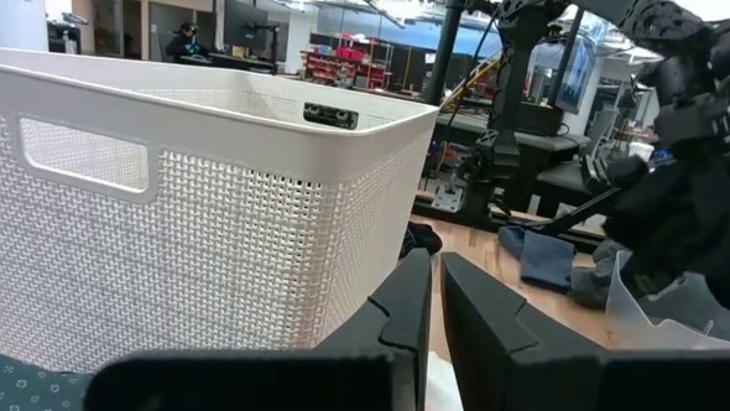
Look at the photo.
Find: distance between gripper tips and the dark fabric at (40, 391). I need it in millimetres. Digits only.

276

